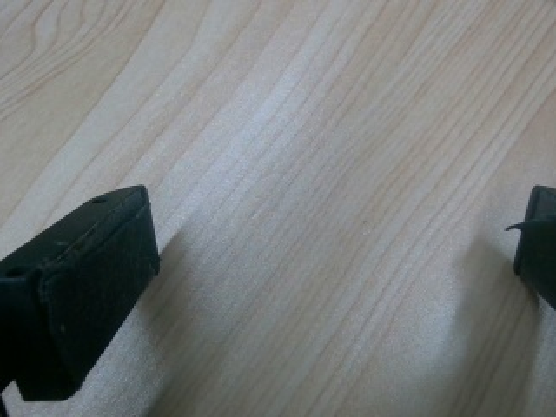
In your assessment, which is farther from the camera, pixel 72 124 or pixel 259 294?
pixel 72 124

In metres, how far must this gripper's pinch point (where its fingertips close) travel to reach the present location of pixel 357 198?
0.009

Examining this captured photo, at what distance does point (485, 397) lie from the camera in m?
0.08

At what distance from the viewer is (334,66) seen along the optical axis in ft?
0.40

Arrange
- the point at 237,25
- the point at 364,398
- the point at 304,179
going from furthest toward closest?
the point at 237,25 > the point at 304,179 > the point at 364,398

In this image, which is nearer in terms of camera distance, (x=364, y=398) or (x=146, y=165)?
(x=364, y=398)

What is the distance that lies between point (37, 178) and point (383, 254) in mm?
99

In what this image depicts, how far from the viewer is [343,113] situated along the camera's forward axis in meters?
0.11

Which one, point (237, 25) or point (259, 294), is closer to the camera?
point (259, 294)

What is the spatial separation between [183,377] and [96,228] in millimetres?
42

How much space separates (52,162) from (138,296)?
0.191 feet

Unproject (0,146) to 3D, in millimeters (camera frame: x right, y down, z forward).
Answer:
(-81, -18, 117)

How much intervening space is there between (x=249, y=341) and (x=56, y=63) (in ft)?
0.36

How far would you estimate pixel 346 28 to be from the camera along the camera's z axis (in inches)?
4.98

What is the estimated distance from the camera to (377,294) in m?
0.09

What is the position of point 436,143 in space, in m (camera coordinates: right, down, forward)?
(0.047, -0.019, 0.107)

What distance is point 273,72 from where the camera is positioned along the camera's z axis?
121mm

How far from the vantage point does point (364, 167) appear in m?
0.11

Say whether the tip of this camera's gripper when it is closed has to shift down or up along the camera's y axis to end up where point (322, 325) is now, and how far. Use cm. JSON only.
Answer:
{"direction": "down", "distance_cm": 2.6}

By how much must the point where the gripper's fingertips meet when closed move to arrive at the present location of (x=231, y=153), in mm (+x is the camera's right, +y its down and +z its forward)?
(-33, -18, 0)

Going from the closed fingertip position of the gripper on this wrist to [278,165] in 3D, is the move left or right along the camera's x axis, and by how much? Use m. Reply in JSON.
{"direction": "left", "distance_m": 0.019}

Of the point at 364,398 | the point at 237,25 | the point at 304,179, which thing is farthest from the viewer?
the point at 237,25

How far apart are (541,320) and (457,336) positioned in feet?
0.07

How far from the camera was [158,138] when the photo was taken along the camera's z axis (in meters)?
0.11

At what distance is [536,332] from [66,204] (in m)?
0.13

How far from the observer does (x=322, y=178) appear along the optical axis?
106 millimetres

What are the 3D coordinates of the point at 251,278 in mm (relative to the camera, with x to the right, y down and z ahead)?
(-7, 18, 96)
